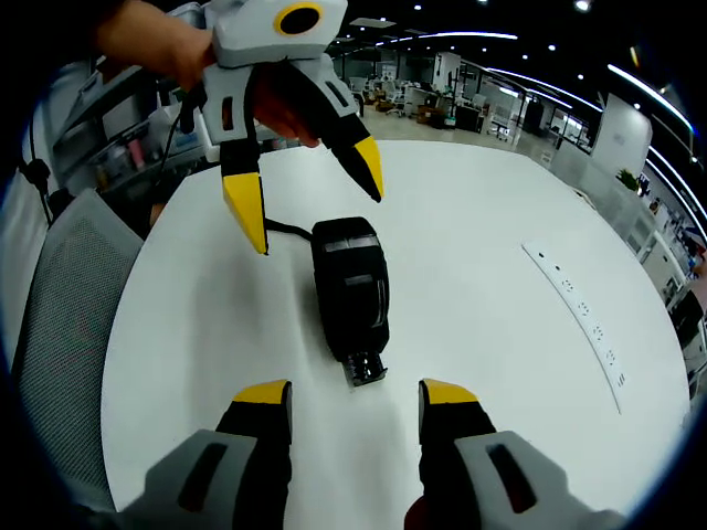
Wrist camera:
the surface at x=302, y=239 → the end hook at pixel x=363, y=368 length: 17.2 cm
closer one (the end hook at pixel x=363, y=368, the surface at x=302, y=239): the end hook at pixel x=363, y=368
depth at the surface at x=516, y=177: 47.5 cm
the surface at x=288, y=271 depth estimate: 23.5 cm
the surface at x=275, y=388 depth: 9.2 cm
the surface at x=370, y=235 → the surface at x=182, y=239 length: 29.4 cm
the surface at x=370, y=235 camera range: 14.4 cm
